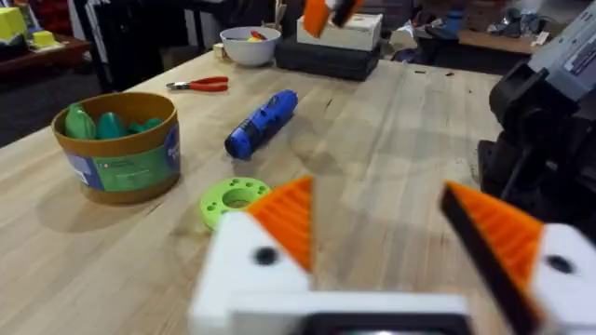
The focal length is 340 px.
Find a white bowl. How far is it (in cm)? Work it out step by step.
Position in the image: (251, 54)
Endpoints: (224, 46), (274, 46)
Span in pixels = 274 - 224 = 50 px
Actual span ~ 12.0 cm
Distance from the camera = focal length * actual span / span in pixels = 340 * 12.0 / 50 = 81.6 cm
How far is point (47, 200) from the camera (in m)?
0.431
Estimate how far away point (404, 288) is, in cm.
33.5
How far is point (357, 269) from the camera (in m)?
0.353
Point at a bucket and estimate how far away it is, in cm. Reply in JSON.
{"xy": [127, 167], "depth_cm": 38.9}
